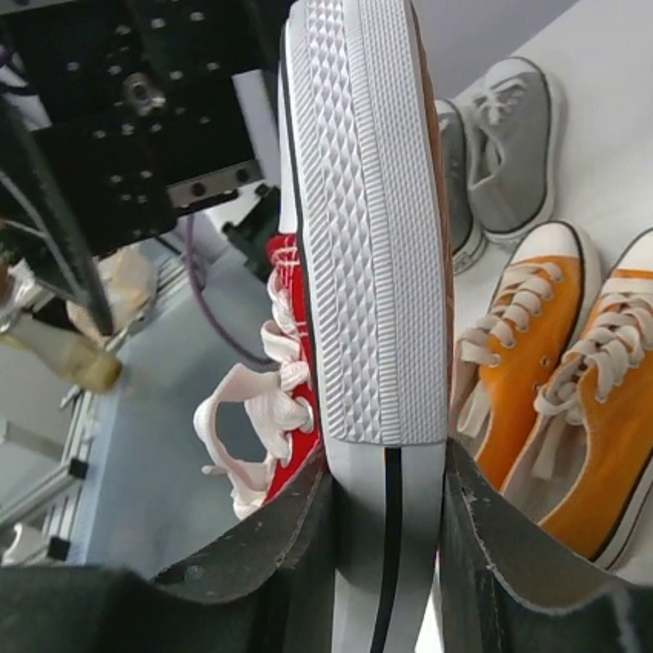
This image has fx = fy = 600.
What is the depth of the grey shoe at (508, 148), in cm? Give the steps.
Actual size: about 7.4 cm
Edge pixels: (475, 147), (555, 151)
Size in pixels = sqrt((555 - 475)^2 + (151 - 147)^2) = 80 px
Depth = focal length * actual size / size in pixels = 600 * 7.4 / 80 = 55.5 cm
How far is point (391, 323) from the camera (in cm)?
10.7
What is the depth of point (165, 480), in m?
0.695
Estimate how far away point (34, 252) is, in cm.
22.2
